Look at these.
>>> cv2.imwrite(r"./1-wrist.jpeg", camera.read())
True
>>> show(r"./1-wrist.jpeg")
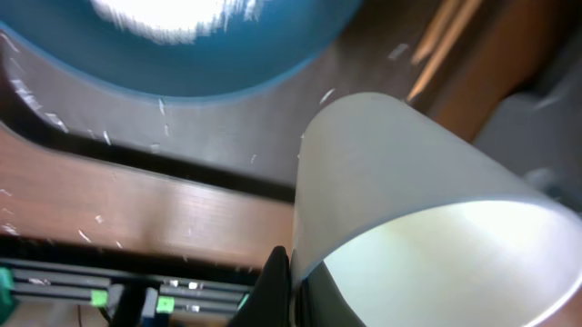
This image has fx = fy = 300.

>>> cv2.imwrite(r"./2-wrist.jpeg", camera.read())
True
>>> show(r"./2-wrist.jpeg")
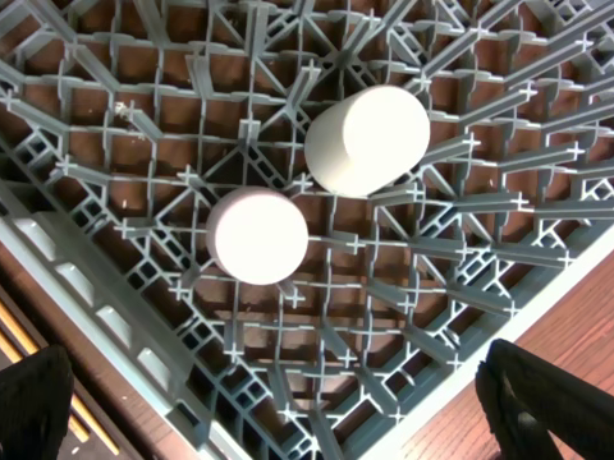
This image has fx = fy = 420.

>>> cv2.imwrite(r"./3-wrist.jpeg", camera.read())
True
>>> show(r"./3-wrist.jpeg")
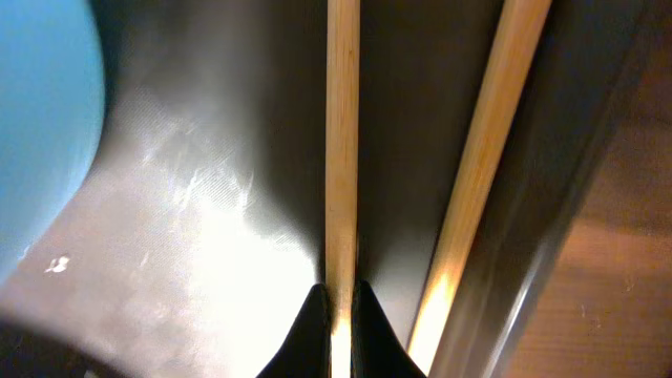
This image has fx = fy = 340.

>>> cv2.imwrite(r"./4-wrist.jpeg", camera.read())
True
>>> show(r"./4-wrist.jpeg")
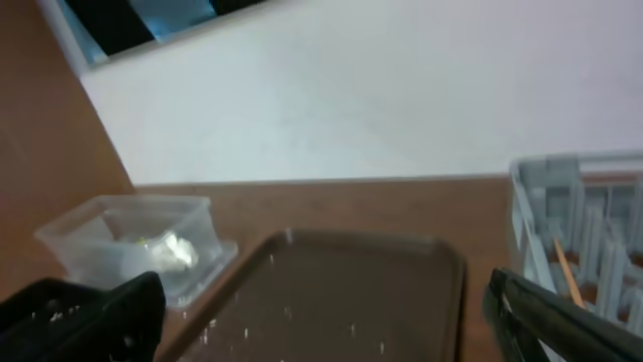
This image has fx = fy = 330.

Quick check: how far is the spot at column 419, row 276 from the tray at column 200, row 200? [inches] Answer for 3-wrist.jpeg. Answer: ~2.6 in
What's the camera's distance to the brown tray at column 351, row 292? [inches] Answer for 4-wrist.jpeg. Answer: ~15.8 in
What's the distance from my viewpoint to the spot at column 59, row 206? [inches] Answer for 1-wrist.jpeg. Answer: ~10.0 in
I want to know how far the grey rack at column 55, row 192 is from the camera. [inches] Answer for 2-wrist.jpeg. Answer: ~12.6 in
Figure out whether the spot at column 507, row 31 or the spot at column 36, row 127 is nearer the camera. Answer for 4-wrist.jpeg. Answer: the spot at column 507, row 31
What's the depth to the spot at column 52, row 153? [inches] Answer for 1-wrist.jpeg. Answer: ~8.8 in
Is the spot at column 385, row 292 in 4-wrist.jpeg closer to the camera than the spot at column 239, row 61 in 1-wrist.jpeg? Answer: no
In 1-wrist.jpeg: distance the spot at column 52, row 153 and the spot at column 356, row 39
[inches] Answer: ~9.5 in
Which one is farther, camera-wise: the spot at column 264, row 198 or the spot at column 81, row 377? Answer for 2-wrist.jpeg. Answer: the spot at column 81, row 377
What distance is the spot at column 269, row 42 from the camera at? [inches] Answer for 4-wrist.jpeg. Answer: ~25.4 in
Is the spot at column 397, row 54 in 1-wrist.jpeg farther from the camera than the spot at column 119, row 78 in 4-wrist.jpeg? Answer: no
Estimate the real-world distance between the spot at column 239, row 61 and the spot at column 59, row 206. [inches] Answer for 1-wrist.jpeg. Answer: ~8.2 in
